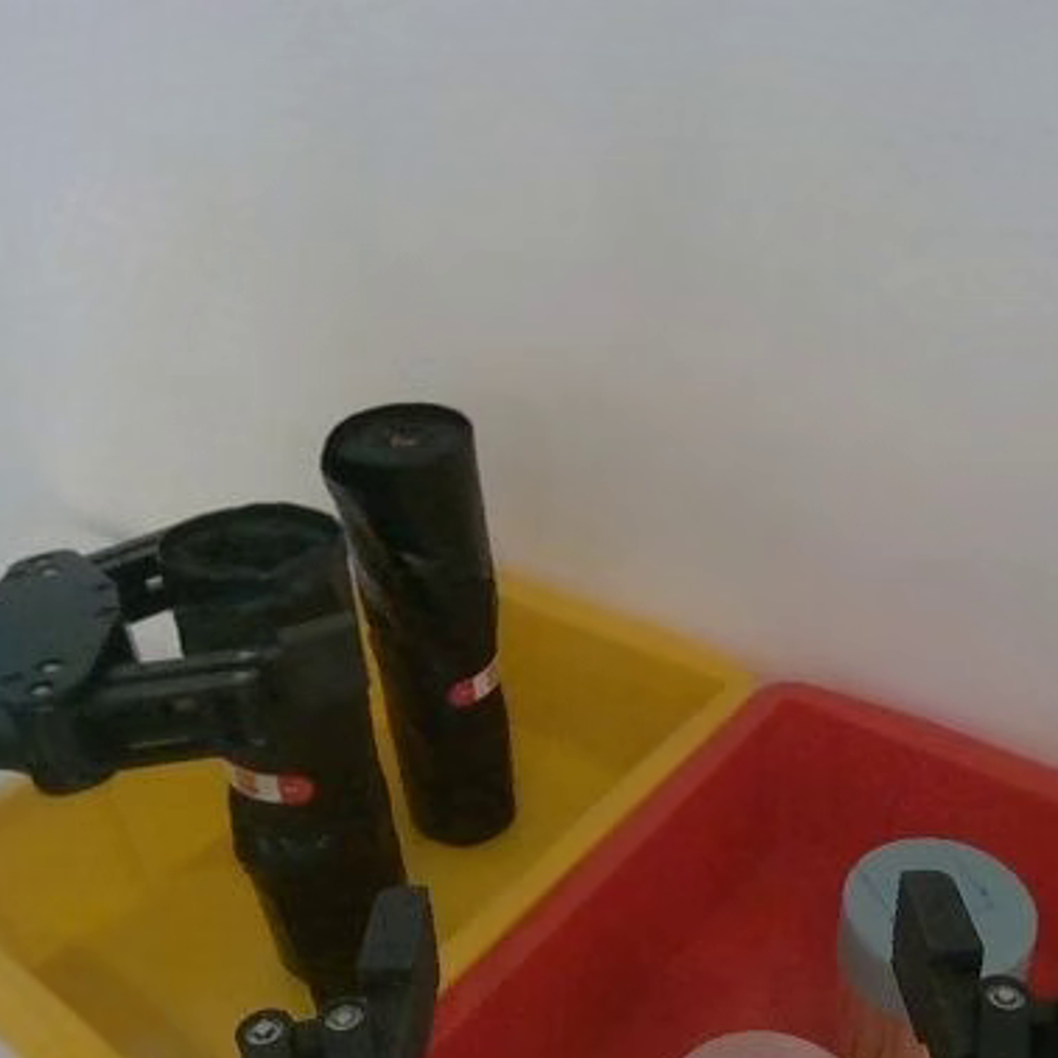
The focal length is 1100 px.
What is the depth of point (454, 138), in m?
0.40
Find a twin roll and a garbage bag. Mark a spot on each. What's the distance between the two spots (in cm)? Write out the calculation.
Twin roll: pixel (421, 600), depth ≈ 36.1 cm
Garbage bag: pixel (309, 841), depth ≈ 33.2 cm
Offset across the image ≈ 8.0 cm
Depth offset = 36.1 - 33.2 = 2.9 cm
Straight-line distance = sqrt(offset across the image^2 + depth offset^2) = sqrt(8.0^2 + 2.9^2) = 8.5 cm
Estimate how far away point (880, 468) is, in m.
0.36
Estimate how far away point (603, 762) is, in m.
0.46
